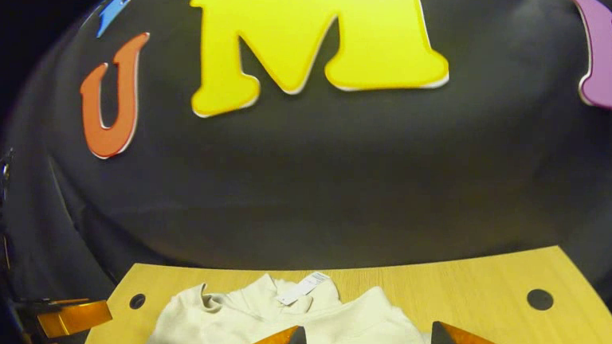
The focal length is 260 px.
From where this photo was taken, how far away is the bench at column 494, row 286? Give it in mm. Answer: Roughly 300mm from the viewpoint.
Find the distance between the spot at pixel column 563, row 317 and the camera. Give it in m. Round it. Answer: Roughly 0.17m.
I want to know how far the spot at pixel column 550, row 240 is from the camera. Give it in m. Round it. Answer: About 0.32m.
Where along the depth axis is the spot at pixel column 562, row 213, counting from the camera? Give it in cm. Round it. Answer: I'd say 29cm.
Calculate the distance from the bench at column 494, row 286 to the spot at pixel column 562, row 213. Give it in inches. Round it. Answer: Just about 8in.
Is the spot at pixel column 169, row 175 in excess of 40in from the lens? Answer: no
